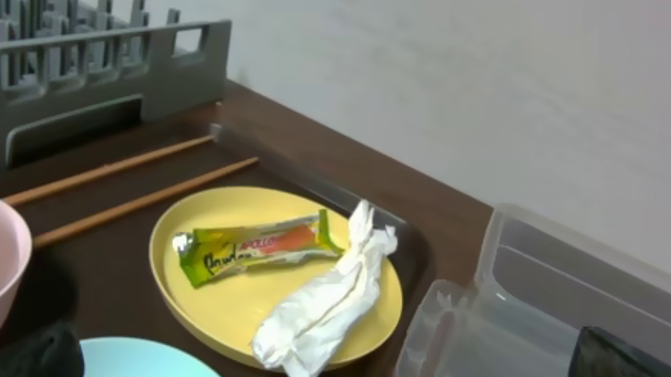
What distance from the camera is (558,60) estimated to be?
21.10 inches

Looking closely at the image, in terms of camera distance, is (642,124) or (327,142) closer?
(642,124)

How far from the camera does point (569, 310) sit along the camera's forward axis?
0.377 metres

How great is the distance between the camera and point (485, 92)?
575 mm

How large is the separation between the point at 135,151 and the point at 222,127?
0.102m

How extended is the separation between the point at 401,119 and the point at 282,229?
0.286 m

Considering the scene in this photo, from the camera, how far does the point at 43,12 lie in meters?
0.613

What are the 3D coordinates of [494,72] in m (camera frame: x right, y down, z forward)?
(0.179, -0.131, 0.565)

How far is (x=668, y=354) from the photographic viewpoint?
1.194 ft

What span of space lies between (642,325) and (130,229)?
382 millimetres

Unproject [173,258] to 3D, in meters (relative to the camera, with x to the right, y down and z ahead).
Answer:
(-0.115, 0.050, 0.347)

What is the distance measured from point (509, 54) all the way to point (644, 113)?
0.490ft

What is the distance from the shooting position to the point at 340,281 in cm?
34.2

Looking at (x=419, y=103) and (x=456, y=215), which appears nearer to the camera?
(x=456, y=215)

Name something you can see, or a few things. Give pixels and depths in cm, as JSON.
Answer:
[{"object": "plate", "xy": [219, 313], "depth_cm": 32.4}]

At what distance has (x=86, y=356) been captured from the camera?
0.225 meters

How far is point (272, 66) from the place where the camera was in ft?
2.190

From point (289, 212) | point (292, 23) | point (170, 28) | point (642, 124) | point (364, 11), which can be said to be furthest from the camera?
point (292, 23)
